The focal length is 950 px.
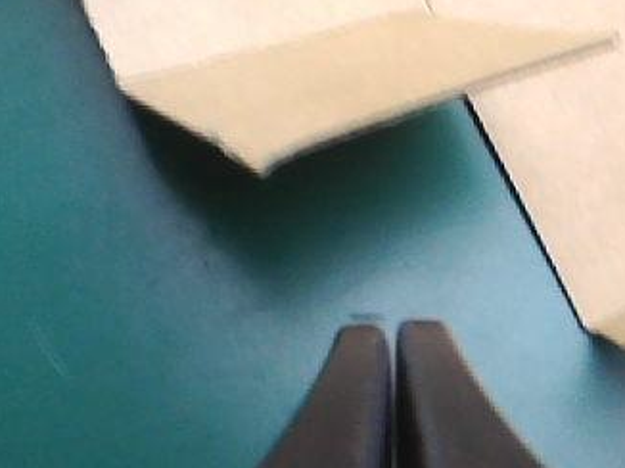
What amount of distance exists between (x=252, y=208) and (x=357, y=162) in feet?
0.11

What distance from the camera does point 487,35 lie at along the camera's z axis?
10.04 inches

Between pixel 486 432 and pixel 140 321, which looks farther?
pixel 140 321

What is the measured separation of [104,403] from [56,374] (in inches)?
0.58

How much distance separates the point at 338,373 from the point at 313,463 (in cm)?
1.8

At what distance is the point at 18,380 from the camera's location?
0.26 m

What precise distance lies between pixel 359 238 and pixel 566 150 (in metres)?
0.07

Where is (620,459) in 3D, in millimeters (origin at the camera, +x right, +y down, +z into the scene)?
(84, 61, 261)

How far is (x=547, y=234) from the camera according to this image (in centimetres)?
27.3

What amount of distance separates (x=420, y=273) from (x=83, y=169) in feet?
0.33

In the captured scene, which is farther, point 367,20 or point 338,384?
point 367,20

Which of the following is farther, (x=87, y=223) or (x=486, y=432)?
(x=87, y=223)

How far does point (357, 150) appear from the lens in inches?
10.88

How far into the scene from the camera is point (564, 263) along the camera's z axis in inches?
10.67

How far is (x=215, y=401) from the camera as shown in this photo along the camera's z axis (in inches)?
10.20

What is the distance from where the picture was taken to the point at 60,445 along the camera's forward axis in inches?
10.04

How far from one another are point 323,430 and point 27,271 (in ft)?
0.62

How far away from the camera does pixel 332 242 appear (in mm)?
270

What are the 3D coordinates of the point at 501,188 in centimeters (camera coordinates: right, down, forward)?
(5.6, -1.3, 27.6)

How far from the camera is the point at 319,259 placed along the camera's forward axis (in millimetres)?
269

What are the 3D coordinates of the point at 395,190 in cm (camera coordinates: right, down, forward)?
(2.4, -1.2, 27.4)
